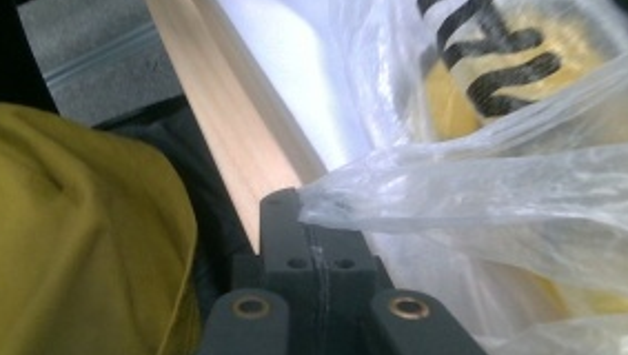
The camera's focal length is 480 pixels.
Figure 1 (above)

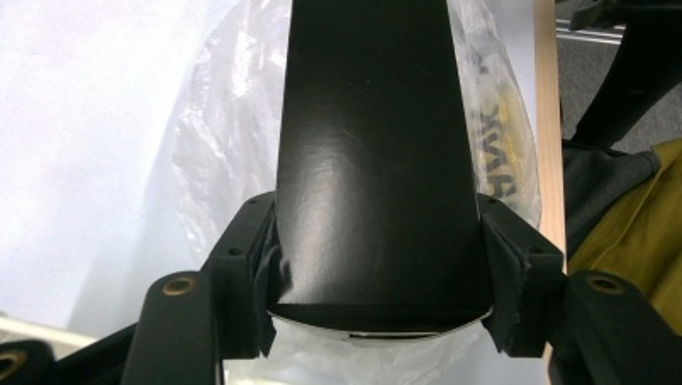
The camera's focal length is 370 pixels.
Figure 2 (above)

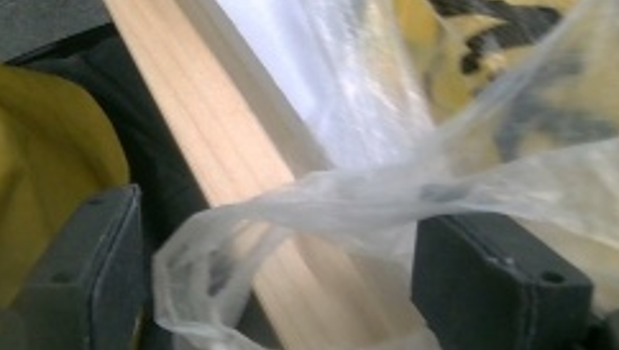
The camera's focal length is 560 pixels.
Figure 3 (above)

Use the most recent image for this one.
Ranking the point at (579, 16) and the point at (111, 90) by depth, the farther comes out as the point at (111, 90).
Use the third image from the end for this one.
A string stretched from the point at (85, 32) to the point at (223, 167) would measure 55.5 inches.
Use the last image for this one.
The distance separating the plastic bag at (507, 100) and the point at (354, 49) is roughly 2.1 inches.
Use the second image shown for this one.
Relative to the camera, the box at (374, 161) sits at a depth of 3.7 inches.
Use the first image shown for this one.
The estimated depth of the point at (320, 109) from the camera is 6.6 inches.
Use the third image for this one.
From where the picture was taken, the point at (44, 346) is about 2.5 inches away.
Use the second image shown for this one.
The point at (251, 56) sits 10.8 inches from the camera.
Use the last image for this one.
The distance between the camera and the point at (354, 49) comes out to 5.6 inches.
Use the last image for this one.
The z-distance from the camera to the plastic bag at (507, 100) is 3.8 inches.
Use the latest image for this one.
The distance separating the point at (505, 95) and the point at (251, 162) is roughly 3.2 inches.
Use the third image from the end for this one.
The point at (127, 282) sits 8.1 inches from the camera.
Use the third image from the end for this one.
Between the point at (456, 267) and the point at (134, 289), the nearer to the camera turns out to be the point at (456, 267).
